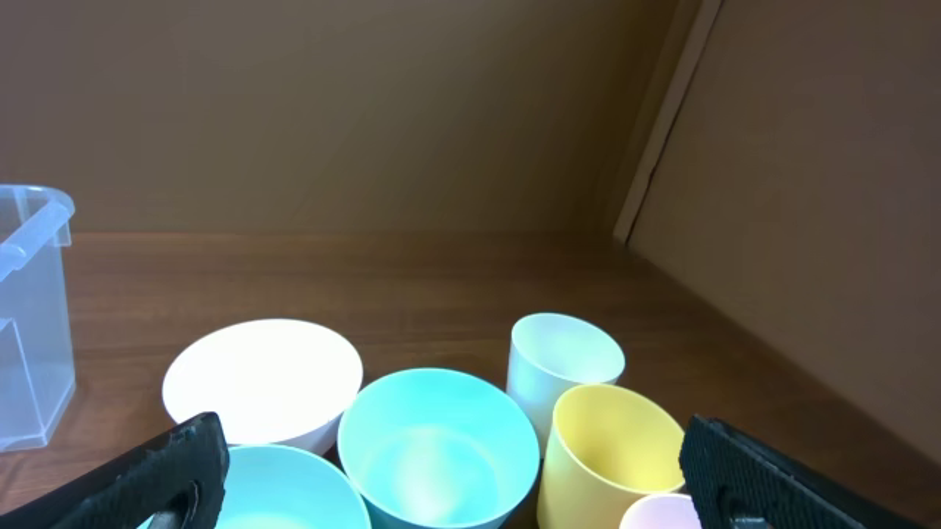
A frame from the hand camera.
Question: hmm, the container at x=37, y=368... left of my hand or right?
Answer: left

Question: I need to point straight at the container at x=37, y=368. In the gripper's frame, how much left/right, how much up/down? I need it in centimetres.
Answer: left: 25 and down: 10

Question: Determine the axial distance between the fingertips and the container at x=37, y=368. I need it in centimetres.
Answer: 15

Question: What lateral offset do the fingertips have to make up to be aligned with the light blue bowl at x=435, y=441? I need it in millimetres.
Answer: left: 22

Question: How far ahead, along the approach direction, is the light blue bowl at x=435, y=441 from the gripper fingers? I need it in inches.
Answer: 7

